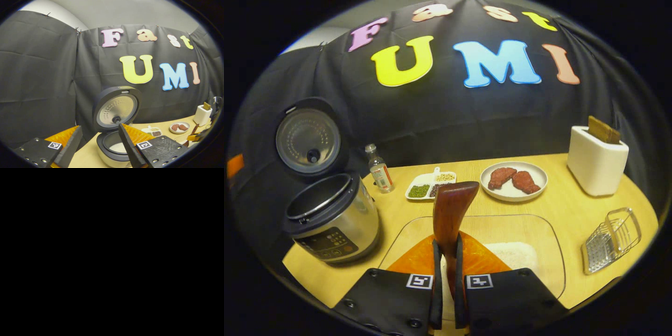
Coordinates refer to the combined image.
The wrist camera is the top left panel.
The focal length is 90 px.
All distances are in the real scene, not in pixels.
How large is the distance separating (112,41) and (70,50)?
56.9 cm

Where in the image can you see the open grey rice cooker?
[113, 148]

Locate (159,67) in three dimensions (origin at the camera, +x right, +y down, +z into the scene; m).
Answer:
(0.521, -0.197, 0.783)

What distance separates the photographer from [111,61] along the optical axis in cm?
91.6

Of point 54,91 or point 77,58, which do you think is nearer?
point 54,91

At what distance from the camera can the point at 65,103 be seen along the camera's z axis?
75.7cm

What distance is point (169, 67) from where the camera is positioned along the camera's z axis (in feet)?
2.47

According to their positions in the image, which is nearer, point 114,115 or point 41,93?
point 114,115

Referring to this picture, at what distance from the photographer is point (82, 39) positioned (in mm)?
1035

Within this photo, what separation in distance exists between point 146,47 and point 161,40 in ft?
0.94

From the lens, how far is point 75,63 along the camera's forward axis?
0.98 meters

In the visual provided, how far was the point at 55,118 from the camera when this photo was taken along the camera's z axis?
590 mm

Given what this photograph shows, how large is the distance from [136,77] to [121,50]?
0.41 m

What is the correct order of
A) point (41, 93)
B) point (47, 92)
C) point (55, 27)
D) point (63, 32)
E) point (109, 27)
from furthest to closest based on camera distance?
point (109, 27), point (63, 32), point (55, 27), point (47, 92), point (41, 93)

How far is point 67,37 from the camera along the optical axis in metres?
0.89

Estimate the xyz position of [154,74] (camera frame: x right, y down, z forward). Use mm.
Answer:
(440, -106, 791)

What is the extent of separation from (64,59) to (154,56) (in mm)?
1040

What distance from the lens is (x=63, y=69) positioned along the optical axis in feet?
2.64
